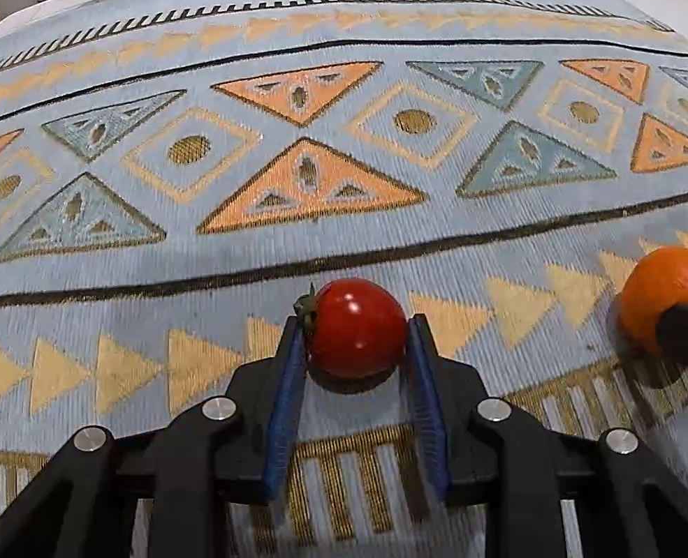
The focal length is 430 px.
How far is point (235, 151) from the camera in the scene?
17.0cm

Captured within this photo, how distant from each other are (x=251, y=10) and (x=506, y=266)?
0.220 metres

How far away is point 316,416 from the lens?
0.121 m

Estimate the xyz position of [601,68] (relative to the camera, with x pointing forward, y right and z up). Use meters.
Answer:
(0.213, 0.163, 0.128)

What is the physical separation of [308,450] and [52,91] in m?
0.237

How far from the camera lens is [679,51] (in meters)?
0.243

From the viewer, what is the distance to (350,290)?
11.8 centimetres

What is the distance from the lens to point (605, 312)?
138mm

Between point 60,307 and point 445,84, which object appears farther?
point 445,84

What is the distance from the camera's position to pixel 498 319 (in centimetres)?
13.7

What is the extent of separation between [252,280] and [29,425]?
0.095 m

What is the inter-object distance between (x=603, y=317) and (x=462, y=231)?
0.205 feet

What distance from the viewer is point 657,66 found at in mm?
223

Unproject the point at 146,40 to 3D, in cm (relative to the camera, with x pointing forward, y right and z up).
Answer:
(21.2, -12.2, 14.0)

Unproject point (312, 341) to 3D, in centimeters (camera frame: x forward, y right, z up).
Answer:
(11.6, -0.8, -1.7)

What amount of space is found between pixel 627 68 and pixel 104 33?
1.158 ft

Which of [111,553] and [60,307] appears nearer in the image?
[111,553]

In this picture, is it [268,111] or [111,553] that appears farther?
[268,111]

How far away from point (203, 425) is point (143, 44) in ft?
0.765

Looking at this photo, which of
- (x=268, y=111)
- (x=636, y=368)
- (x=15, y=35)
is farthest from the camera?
(x=15, y=35)

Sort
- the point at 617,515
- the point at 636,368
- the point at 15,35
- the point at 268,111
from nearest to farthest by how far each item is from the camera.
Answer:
the point at 617,515, the point at 636,368, the point at 268,111, the point at 15,35

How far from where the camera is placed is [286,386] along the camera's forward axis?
0.094 meters

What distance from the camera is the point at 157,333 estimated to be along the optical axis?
0.432 ft
